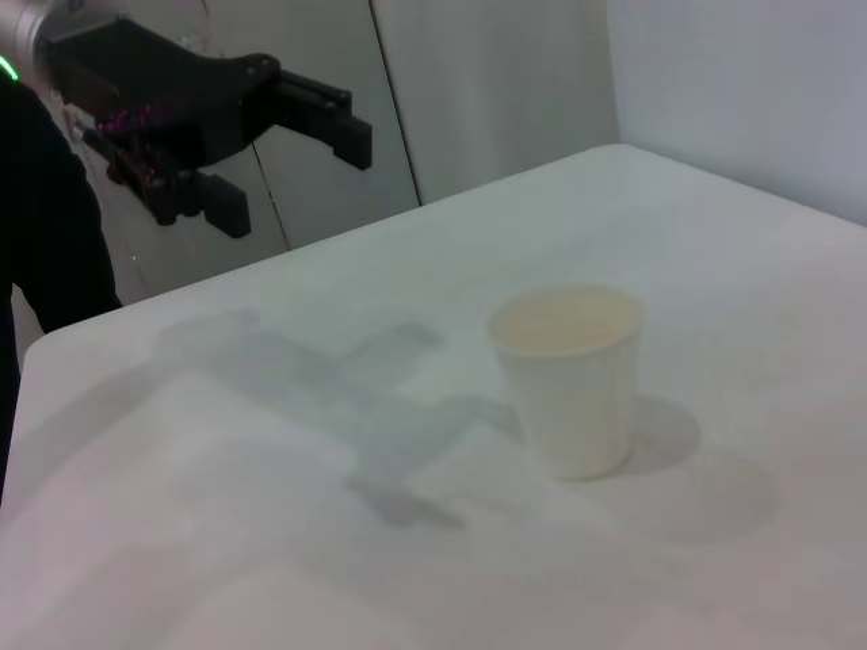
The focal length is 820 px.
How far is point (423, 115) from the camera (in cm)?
146.4
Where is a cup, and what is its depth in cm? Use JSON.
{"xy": [569, 378], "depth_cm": 36.6}
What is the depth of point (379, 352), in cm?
55.9
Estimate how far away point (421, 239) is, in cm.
71.6
